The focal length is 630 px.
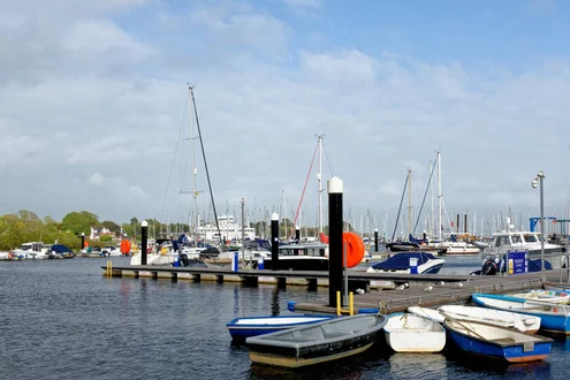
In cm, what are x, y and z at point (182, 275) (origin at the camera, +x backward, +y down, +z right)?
(-5623, 761, -907)

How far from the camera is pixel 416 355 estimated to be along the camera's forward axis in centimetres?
2080

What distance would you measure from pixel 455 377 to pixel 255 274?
105ft

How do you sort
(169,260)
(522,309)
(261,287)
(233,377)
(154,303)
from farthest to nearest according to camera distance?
(169,260), (261,287), (154,303), (522,309), (233,377)

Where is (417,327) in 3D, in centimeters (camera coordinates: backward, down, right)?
(-2219, 485, 467)

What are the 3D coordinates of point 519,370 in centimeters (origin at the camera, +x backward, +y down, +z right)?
(-1861, 535, 697)

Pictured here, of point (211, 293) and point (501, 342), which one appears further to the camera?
point (211, 293)

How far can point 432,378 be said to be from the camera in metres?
18.0

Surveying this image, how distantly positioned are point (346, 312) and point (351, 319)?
8.13 feet

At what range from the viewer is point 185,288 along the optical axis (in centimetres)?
4860

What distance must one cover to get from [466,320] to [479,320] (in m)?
0.79

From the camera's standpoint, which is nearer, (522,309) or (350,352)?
(350,352)

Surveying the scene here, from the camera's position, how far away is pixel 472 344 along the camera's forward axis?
19975 mm

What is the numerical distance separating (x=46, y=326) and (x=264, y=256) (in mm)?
37132

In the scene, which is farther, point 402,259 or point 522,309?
point 402,259

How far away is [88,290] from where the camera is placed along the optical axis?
49.0m

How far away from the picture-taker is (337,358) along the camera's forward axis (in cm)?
2006

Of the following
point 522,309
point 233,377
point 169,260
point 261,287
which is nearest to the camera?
point 233,377

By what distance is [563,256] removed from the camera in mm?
44615

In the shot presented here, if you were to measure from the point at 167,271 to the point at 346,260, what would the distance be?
34546mm

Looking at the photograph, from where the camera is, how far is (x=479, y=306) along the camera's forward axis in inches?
1077

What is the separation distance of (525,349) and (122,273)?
50.4 m

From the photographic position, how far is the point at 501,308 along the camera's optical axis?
2635 centimetres
